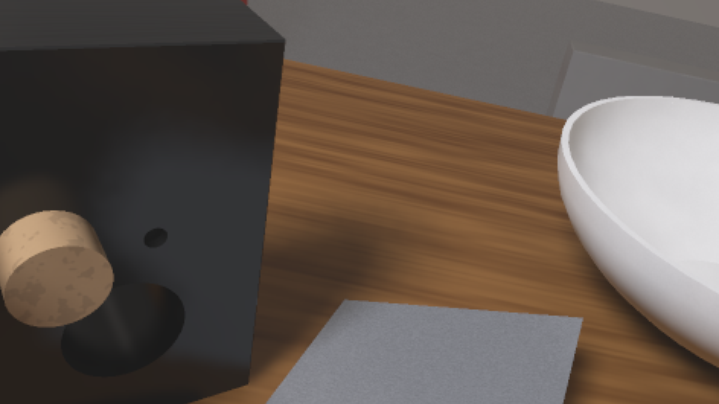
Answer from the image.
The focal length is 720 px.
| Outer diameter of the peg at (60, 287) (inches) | 0.8 |
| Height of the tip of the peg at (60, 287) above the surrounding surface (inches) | 0.5 |
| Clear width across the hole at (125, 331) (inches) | 1.2 |
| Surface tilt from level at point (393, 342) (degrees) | 20 |
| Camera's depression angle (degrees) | 32 |
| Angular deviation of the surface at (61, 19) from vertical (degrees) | 90 |
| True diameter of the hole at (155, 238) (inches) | 0.2 |
